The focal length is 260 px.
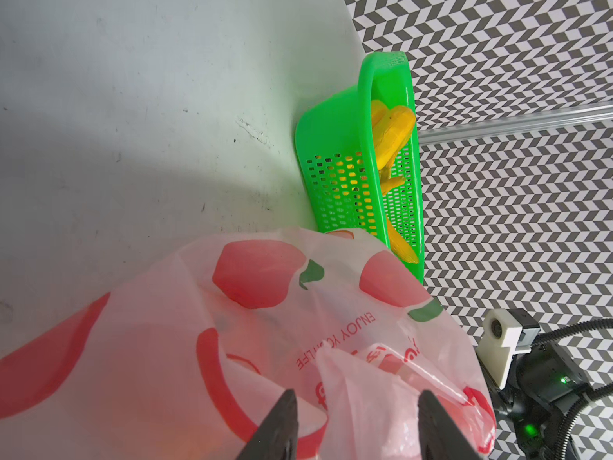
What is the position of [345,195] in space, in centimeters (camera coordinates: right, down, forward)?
(4.4, -3.2, 27.4)

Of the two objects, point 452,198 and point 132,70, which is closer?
point 132,70

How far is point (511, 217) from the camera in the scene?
2.084 ft

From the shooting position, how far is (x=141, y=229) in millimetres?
163

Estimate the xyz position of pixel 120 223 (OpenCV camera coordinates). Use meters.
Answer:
(-0.092, -0.002, 0.155)

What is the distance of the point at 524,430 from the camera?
28.1 centimetres

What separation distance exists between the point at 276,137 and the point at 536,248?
71.5 cm

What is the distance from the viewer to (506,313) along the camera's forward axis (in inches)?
10.00

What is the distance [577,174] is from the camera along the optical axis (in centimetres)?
57.1

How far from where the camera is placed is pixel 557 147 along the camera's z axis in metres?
0.603

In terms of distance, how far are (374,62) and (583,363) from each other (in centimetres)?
79.6

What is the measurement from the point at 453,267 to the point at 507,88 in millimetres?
432

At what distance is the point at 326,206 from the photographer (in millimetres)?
301

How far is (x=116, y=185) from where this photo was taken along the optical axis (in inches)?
6.10

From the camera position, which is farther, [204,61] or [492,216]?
[492,216]

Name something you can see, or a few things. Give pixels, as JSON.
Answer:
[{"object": "bag", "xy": [258, 321]}]

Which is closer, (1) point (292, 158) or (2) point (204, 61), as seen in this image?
(2) point (204, 61)

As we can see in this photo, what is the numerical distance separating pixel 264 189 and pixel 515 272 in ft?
2.308
